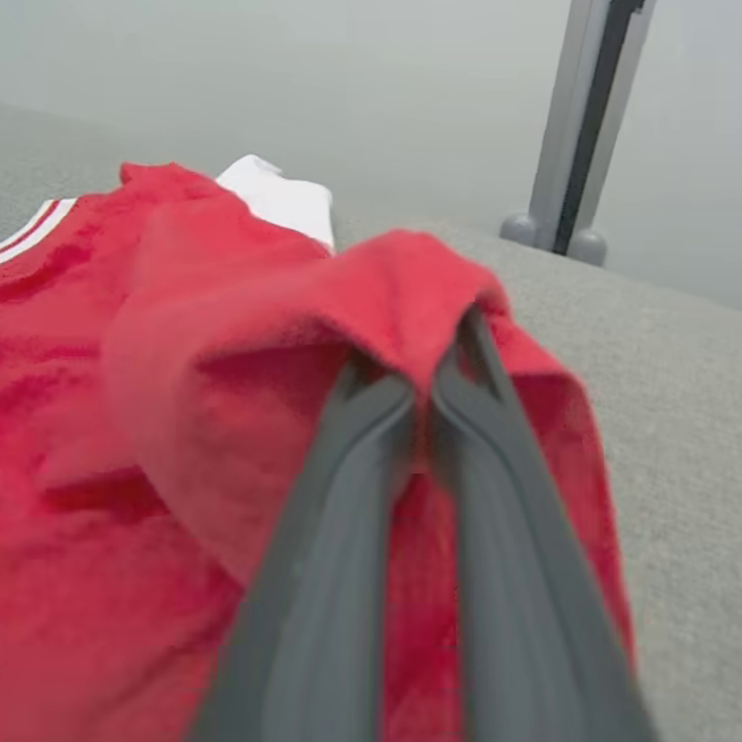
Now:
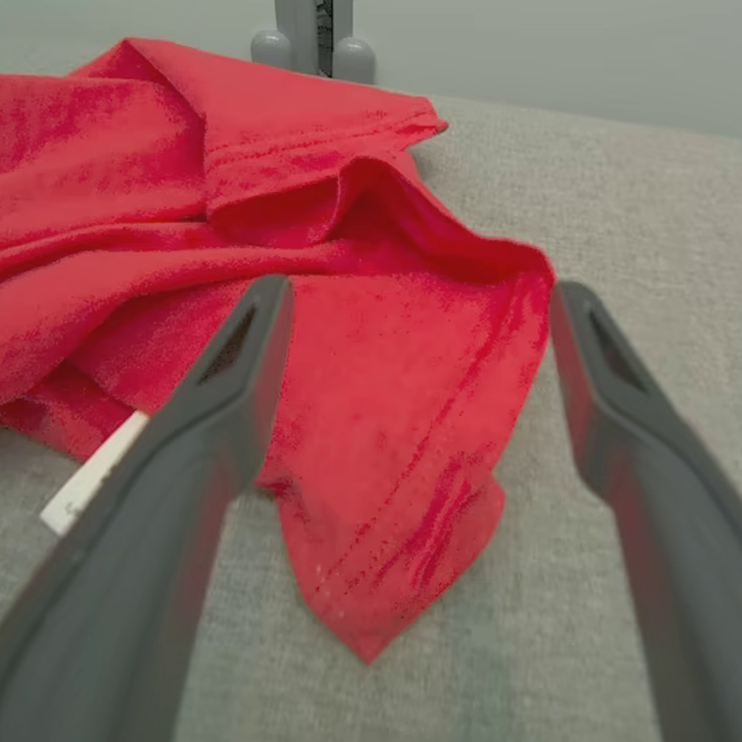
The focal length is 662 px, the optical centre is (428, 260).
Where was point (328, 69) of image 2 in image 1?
[563, 250]
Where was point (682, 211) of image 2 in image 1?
out of view
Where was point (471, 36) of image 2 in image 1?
[698, 246]
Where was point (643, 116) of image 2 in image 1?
out of view
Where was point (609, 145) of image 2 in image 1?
out of view
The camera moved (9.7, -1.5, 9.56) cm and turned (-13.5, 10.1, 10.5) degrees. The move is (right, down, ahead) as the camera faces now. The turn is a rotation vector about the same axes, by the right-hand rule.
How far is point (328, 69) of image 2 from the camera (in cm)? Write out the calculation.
Match in image 1: (563, 250)
Lens distortion: small
Without the rotation = (563, 250) rotated by (13.5, -10.1, -10.5) degrees = (429, 78)
Shift in x = 429 − 328 = 101 px
Pixels from centre = 429 − 428 = 1 px
Depth = (focal length × move right − pixels from centre × move ahead) / shift = (662 × 9.7 − 1 × 9.56) / 101 = (6421.4 − 9.56) / 101 = 6411.84 / 101 = 63.5 cm
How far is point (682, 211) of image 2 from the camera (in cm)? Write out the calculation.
Match in image 1: out of view, so can't triangulate
Estimated depth ≈ 26.2 cm
